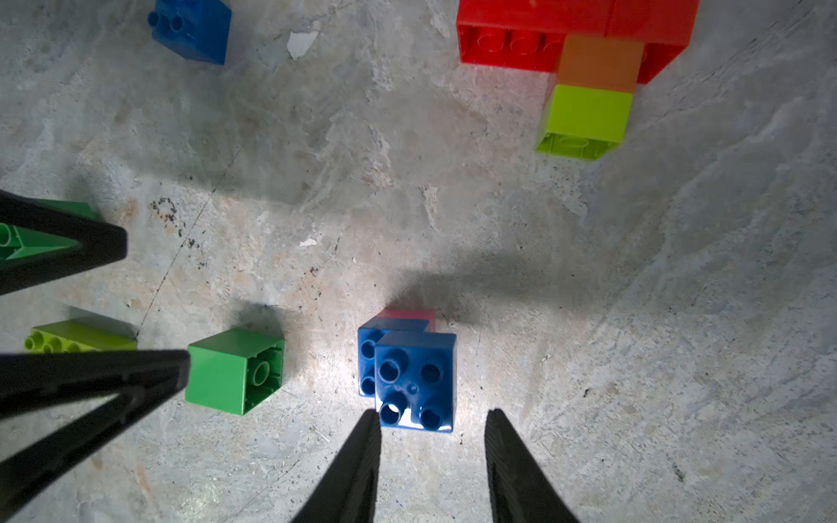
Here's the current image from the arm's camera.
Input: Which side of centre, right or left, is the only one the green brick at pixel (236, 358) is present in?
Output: left
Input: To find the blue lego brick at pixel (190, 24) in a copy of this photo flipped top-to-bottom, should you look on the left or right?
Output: left
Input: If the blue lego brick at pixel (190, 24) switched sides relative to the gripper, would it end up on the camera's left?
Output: no
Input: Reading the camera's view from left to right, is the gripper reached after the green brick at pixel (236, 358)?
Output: yes
